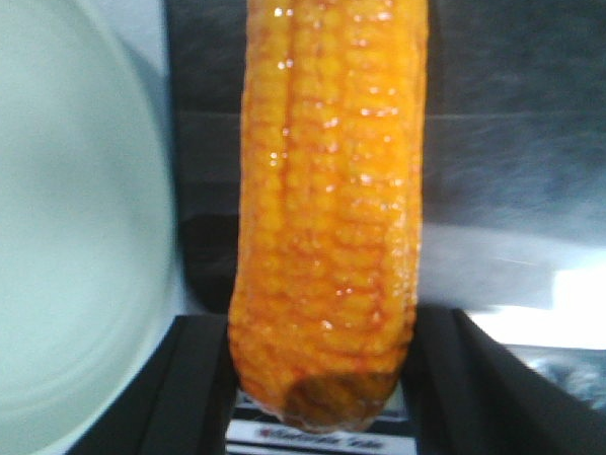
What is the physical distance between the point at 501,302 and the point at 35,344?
6.57 inches

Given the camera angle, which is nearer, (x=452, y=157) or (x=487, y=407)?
(x=487, y=407)

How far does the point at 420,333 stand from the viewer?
0.325 ft

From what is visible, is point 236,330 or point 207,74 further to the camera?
point 207,74

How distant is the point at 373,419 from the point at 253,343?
0.028 meters

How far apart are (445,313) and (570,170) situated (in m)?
0.056

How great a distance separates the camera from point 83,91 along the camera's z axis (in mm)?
173

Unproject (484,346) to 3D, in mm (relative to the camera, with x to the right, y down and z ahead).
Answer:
(33, 22, 92)

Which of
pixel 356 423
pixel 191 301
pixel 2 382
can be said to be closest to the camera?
pixel 356 423

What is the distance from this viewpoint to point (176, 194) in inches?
5.69

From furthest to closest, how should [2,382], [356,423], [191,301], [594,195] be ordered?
[2,382] → [191,301] → [594,195] → [356,423]

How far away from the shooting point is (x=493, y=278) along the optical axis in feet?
0.444

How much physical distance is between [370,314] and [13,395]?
16.5 cm

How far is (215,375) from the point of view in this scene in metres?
0.090

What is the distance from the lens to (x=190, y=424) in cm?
7.8

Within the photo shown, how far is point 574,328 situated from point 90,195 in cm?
16.1

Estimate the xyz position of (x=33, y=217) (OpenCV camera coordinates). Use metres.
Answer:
(-0.099, -0.004, 0.186)

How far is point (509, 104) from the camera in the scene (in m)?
0.127

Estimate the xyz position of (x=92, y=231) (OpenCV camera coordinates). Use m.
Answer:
(-0.077, 0.001, 0.184)

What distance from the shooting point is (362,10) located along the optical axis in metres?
0.089

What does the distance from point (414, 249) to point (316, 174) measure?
0.084ft

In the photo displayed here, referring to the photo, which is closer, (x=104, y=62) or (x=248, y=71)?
(x=248, y=71)

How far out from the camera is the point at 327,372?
9.5 cm
